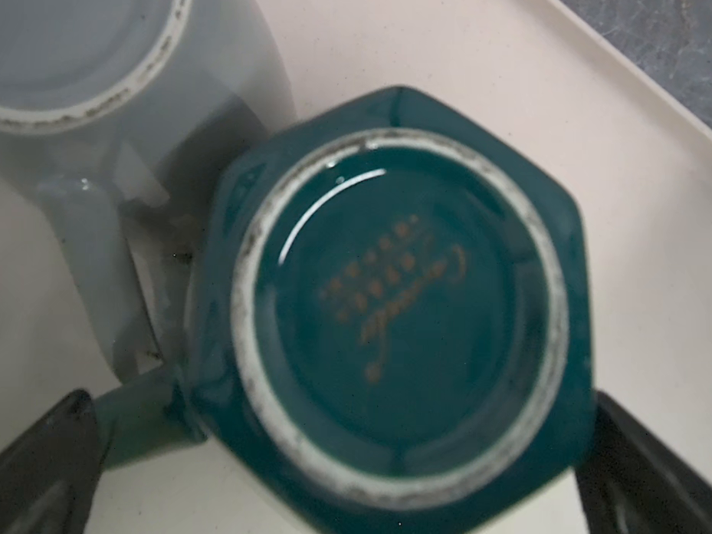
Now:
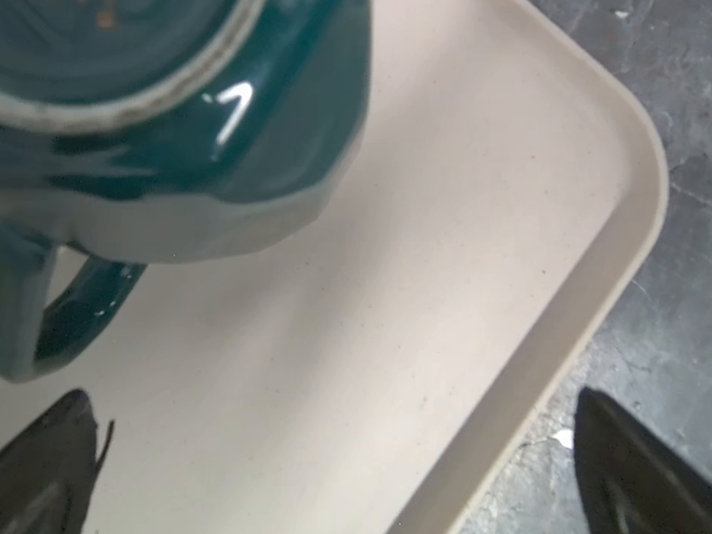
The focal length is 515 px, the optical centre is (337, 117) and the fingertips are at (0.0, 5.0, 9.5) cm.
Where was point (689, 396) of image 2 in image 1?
out of view
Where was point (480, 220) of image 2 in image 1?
[710, 375]
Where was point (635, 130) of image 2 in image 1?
out of view
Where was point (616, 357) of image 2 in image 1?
out of view
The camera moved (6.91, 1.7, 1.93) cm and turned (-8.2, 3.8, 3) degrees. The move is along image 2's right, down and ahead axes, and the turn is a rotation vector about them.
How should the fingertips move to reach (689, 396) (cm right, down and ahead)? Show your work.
Same point in image 1: out of view, so can't triangulate
Depth: about 16.8 cm
Right of the camera: about 11.5 cm
Down from the camera: about 8.5 cm
Offset = (right, down, depth) - fingertips = (11.5, 8.5, 16.8) - (0.0, 5.0, 9.5) = (11.5, 3.5, 7.3) cm
If I closed now, would that point be between the fingertips? no
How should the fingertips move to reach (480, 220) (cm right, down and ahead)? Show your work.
Same point in image 1: (710, 375)
Lens distortion: small
Corrected for the turn = (710, 375) rotated by (8.2, -3.8, -3) degrees = (652, 263)
Disparity in x = 652 - 480 = 172 px
Pixels from centre = 652 - 337 = 315 px
Depth = (focal length * move right - pixels from centre * move ahead) / disparity = (515 * 6.91 - 315 * 1.93) / 172 = (3558.65 - 607.95) / 172 = 2950.7 / 172 = 17.2 cm
Right of the camera: about 4.8 cm
Down from the camera: about 3.2 cm
Offset = (right, down, depth) - fingertips = (4.8, 3.2, 17.2) - (0.0, 5.0, 9.5) = (4.8, -1.8, 7.7) cm
If I closed now, would that point be between the fingertips? no
